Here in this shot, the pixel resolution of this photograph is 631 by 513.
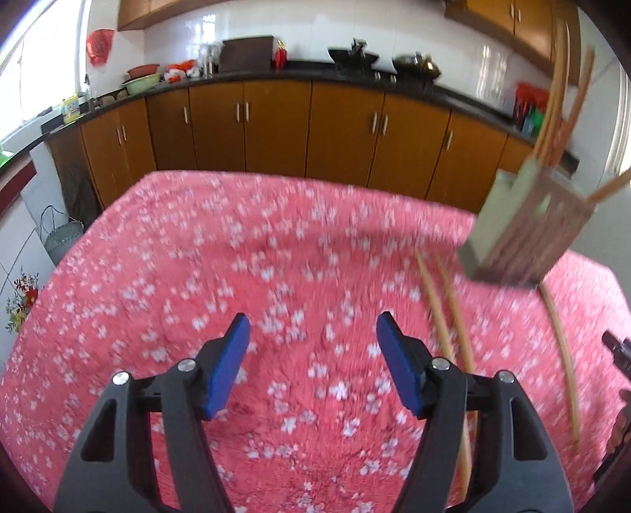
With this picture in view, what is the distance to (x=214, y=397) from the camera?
64mm

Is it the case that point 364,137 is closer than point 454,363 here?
No

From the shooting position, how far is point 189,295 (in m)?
0.177

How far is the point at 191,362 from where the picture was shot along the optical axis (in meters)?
0.070

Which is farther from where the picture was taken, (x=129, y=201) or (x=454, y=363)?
(x=129, y=201)

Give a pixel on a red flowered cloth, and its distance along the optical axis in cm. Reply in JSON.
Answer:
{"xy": [237, 275], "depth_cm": 19.7}

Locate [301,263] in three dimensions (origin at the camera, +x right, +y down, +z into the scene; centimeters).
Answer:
(-1.1, 0.5, 21.4)

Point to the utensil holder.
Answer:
(524, 233)

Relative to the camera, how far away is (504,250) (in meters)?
0.185

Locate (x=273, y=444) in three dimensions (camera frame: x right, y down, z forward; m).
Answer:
(-0.023, 0.108, 0.109)

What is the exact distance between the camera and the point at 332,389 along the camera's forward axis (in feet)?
0.453

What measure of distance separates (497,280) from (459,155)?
1.270 metres

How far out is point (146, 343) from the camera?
14.1cm

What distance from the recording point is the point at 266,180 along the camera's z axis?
320 millimetres

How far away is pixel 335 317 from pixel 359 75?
4.713ft

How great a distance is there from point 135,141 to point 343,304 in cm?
173.8

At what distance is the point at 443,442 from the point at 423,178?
4.849ft

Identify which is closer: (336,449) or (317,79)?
(336,449)

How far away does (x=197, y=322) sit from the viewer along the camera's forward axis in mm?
161
